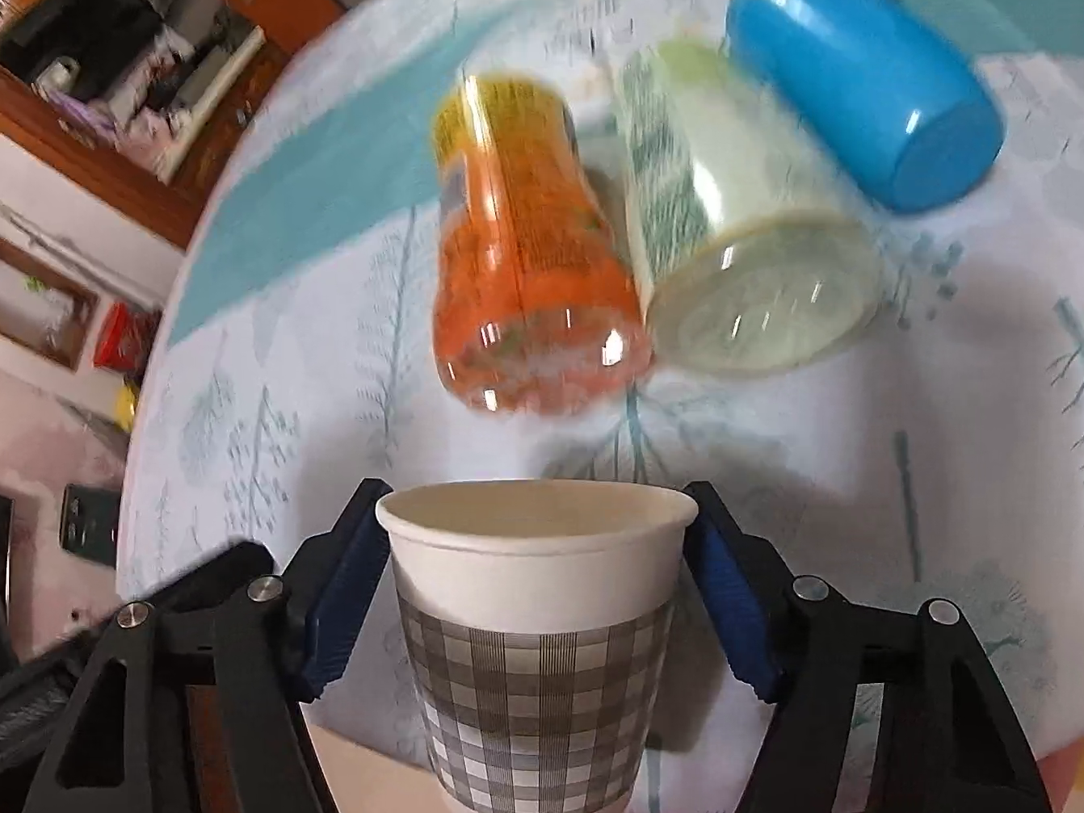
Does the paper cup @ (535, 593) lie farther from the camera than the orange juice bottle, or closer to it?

closer

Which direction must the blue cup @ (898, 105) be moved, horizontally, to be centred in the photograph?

left

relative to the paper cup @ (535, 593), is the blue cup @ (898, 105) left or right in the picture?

right

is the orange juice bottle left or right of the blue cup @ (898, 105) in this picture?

left

